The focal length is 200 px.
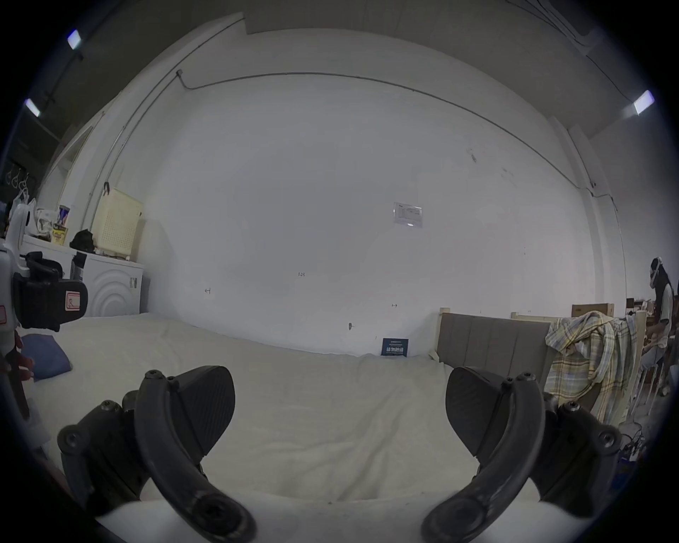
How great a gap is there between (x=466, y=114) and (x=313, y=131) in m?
1.846

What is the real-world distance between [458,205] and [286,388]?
166.6 cm

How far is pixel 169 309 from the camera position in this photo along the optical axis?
1141mm

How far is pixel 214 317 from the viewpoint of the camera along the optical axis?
3.814 ft

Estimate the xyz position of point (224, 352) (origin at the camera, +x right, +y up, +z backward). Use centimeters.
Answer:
(-53.5, -37.5, -79.4)

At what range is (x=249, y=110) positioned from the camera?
1396 millimetres

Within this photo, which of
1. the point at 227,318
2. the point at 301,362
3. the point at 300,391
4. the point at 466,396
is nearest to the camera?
the point at 466,396

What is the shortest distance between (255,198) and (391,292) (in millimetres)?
1137

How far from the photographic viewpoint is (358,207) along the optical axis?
1.319 m

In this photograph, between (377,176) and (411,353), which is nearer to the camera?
(411,353)

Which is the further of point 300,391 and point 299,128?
point 299,128

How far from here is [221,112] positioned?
1.381 metres

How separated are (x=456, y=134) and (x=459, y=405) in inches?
91.34

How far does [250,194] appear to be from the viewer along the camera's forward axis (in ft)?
4.225

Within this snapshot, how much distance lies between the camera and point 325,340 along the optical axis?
47.07 inches

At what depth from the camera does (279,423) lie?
39.8 cm

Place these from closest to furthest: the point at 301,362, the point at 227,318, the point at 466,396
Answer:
the point at 466,396 → the point at 301,362 → the point at 227,318

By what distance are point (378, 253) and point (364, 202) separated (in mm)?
373

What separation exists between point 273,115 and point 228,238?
1206 mm

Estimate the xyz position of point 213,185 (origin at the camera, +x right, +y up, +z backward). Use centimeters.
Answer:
(-98.9, 68.1, -128.1)

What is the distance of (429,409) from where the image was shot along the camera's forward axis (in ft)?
1.644

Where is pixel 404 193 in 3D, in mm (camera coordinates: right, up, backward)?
(477, 572, -1356)

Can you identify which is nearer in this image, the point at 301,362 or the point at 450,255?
the point at 301,362
